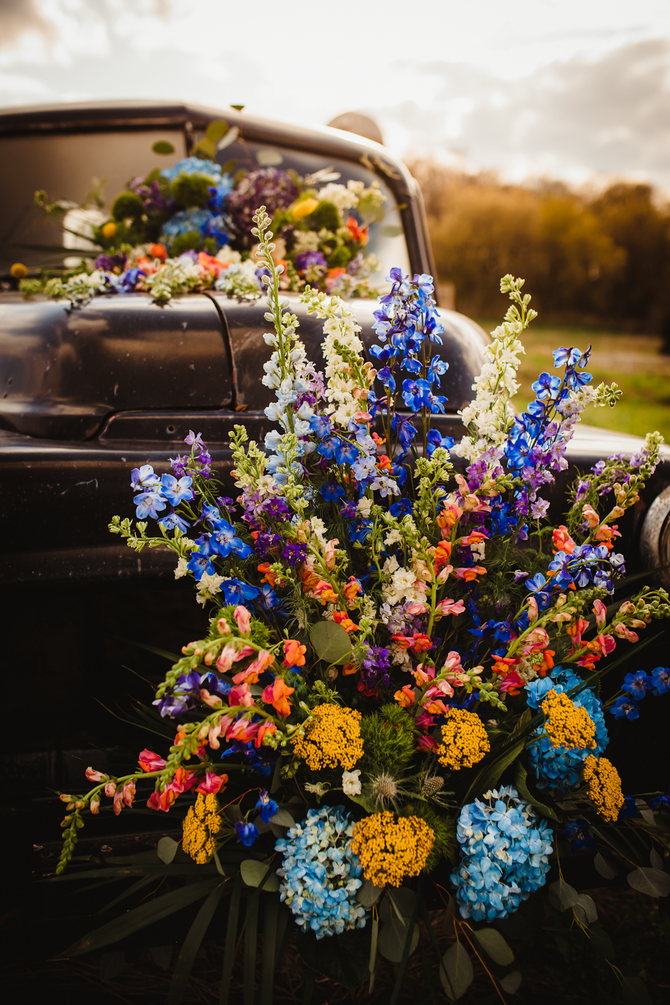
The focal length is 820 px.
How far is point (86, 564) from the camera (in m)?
1.273
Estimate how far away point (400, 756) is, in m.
1.112
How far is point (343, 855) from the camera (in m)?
1.058
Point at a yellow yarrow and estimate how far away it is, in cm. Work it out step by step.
Pixel: (392, 847)
Edges: (353, 852), (434, 840)
Size in the image = sqrt((434 - 353)^2 + (852 - 840)^2) = 82 px
Actual size ≈ 10.3 cm
Distance = focal length * actual size / size in the image = 820 * 10.3 / 82 = 103.0 cm
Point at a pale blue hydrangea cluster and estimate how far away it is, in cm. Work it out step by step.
Pixel: (499, 854)
Edges: (485, 919), (513, 789)
Size in the image = sqrt((513 - 485)^2 + (919 - 789)^2) = 133 px
Actual size ≈ 17.4 cm
Distance = focal length * actual size / size in the image = 820 * 17.4 / 133 = 107.3 cm
